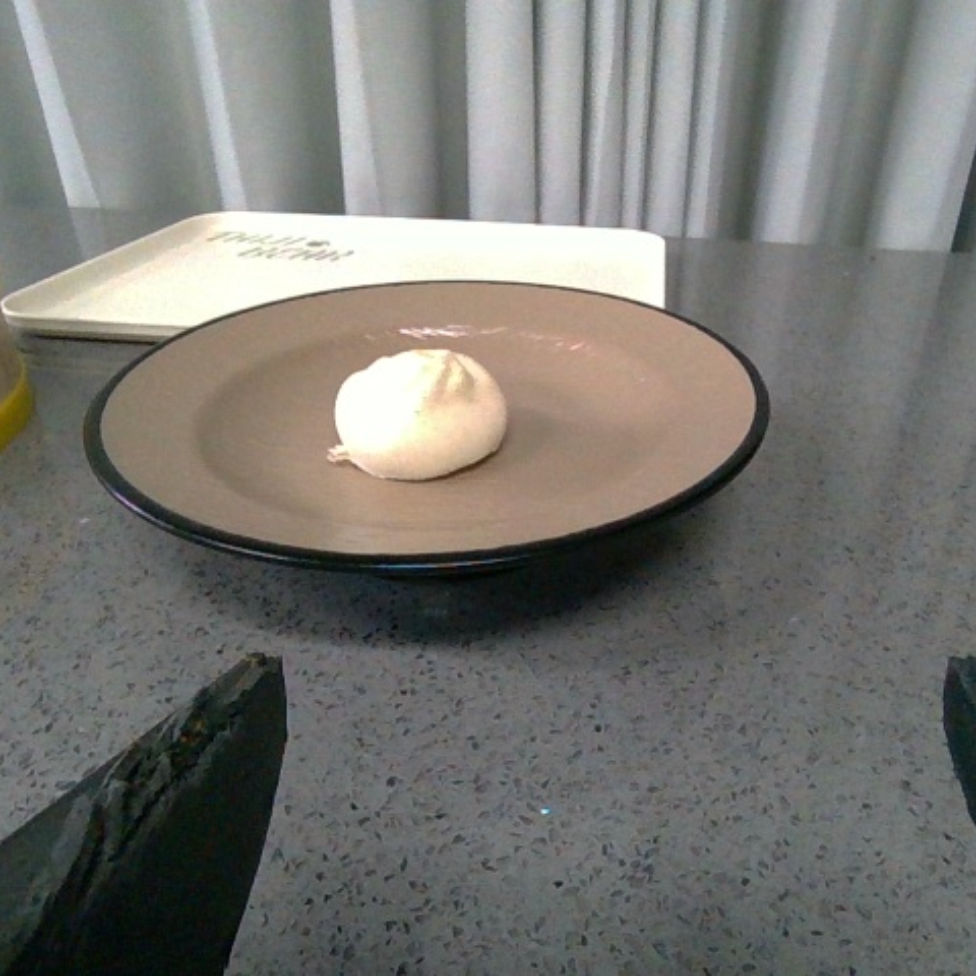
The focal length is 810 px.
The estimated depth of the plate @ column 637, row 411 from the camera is 302 millimetres.
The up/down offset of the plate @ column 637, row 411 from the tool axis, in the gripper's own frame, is 54 millimetres down.
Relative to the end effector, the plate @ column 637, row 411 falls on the right.
